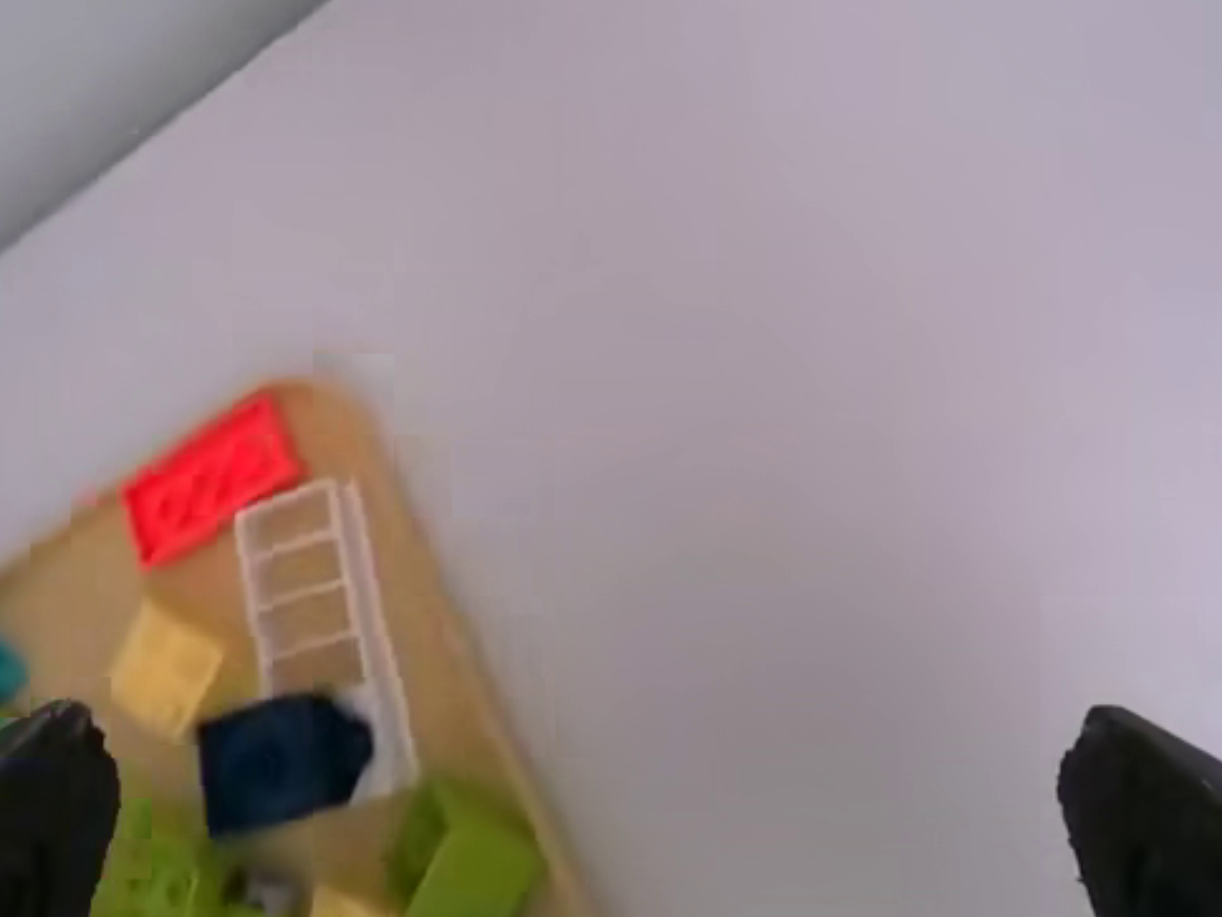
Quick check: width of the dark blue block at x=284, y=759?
31mm
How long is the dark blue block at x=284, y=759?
47mm
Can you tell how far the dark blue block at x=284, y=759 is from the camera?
264mm
